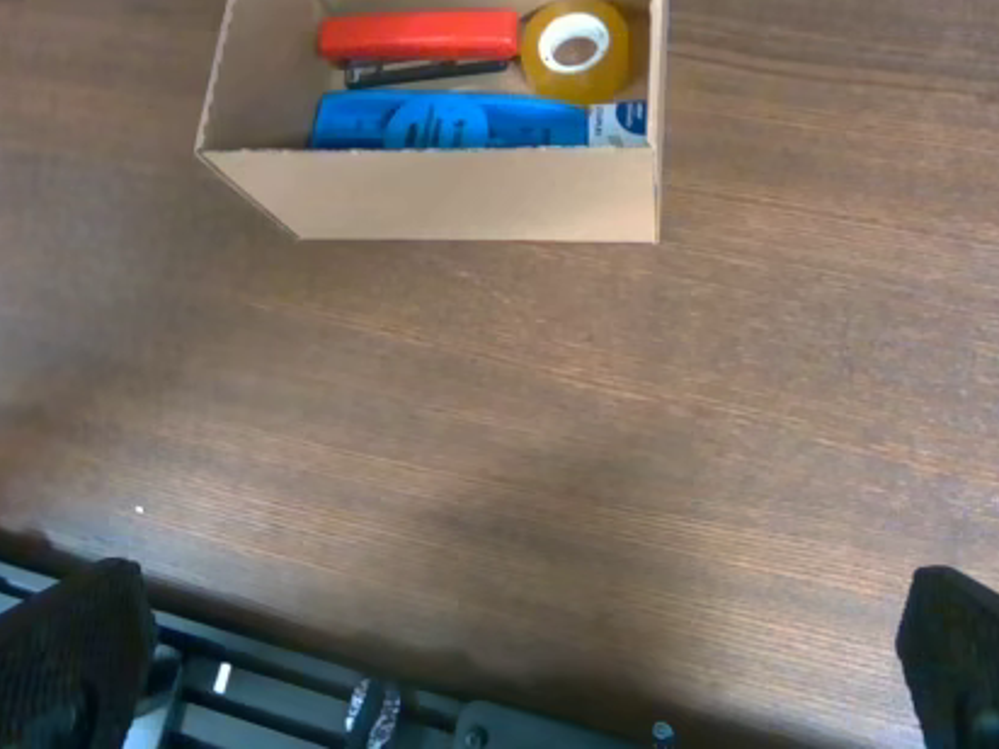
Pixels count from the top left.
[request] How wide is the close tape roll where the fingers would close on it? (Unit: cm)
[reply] 5.5 cm
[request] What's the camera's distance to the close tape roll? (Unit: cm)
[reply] 41.9 cm
